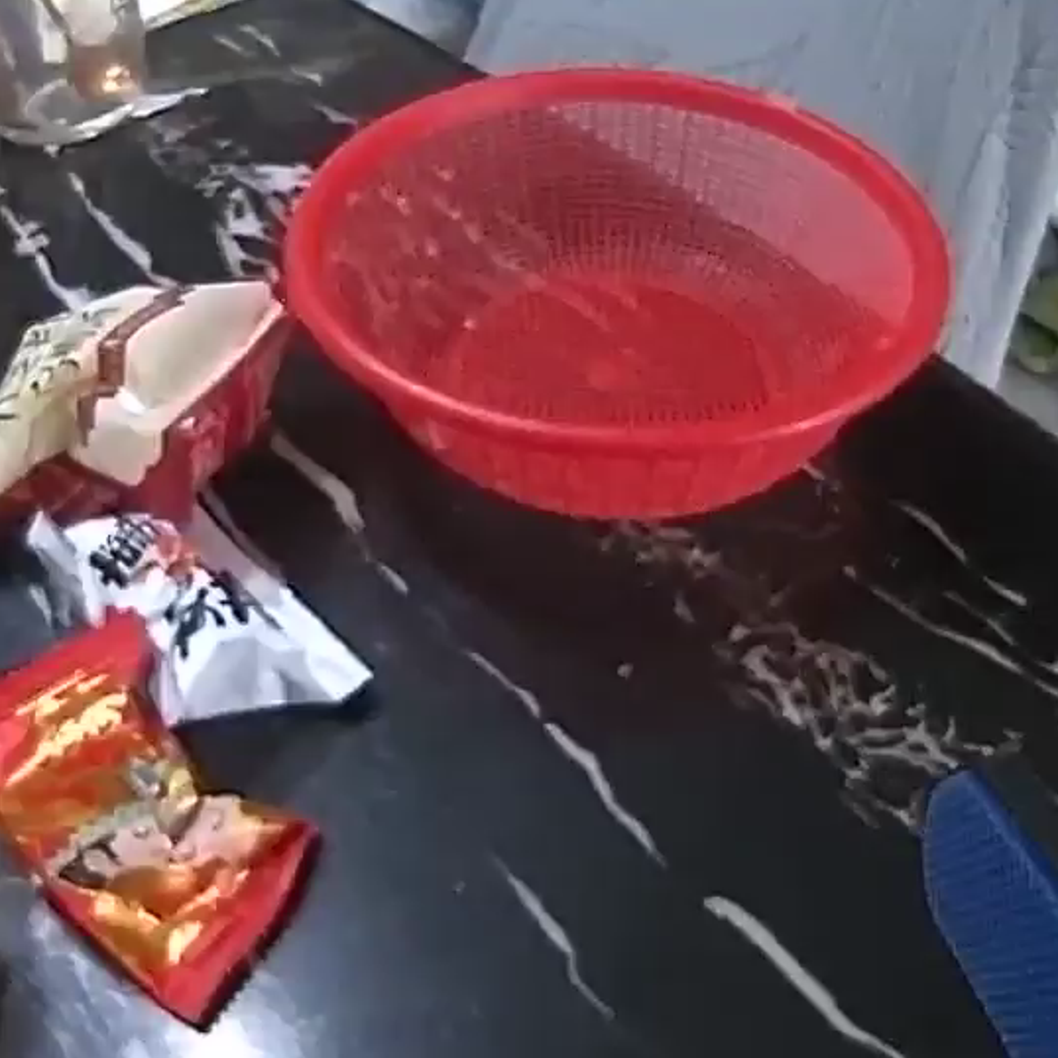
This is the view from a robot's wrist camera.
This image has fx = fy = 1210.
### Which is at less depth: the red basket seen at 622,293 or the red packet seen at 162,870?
The red packet is nearer.

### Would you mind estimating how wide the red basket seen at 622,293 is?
The red basket seen at 622,293: about 17.2 cm.

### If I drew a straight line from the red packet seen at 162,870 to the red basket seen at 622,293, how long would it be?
About 23.7 cm.

